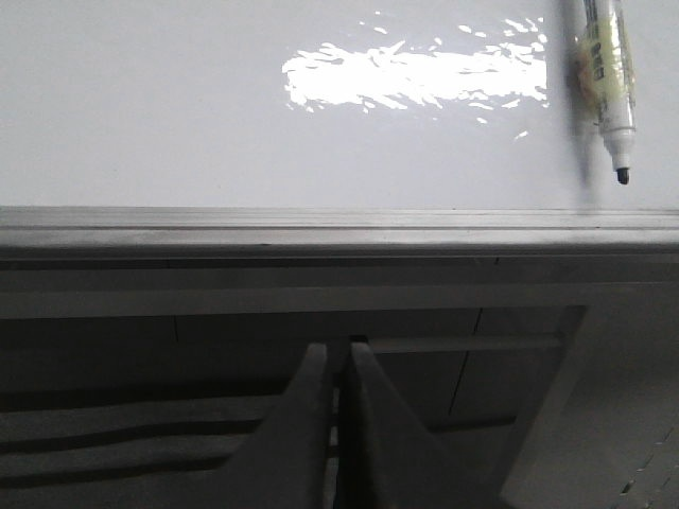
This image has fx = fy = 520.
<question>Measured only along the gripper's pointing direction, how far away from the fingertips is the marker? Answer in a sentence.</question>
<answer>The gripper's remaining advance to be level with the marker is 165 mm.</answer>
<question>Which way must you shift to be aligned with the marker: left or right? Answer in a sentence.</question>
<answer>To bring the tool in line with the marker, nudge it right.</answer>
